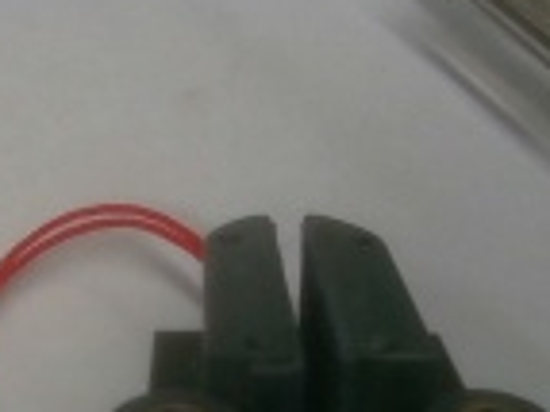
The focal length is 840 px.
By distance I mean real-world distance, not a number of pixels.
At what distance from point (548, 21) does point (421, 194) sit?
33 millimetres

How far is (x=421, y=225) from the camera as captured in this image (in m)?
0.136

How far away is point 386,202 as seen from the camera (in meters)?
0.138

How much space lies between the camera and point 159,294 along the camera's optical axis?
0.132 m

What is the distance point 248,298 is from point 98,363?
51mm

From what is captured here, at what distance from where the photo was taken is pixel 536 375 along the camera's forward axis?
0.126m

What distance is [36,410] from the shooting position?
123 mm

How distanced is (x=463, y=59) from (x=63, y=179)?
7.3 cm

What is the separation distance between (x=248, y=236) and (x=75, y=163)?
0.055 meters

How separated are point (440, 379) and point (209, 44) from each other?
93mm

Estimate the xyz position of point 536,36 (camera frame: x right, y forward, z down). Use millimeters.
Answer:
(41, 135, -26)

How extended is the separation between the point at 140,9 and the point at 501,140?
0.226 feet

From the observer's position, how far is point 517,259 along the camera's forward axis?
13.4cm

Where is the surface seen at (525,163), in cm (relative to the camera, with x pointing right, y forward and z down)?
(4.1, 14.1, -0.7)

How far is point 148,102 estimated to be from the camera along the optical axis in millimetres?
147

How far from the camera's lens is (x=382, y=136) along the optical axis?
0.471 ft

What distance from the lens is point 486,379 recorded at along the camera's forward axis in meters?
0.126

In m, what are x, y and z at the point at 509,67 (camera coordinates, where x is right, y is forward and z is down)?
(0.041, 0.150, -0.024)
